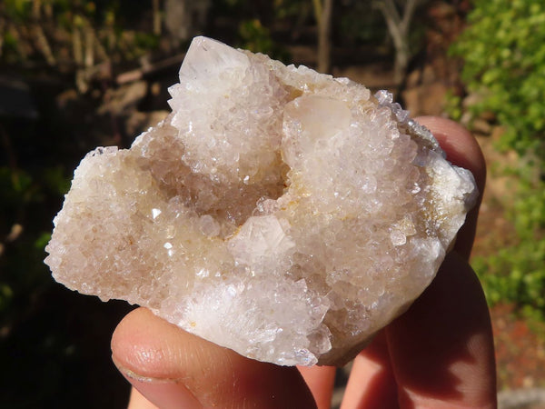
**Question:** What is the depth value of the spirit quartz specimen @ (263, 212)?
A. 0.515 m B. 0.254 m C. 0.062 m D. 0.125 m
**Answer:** D

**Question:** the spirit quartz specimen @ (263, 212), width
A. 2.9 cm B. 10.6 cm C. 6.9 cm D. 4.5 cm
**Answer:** C

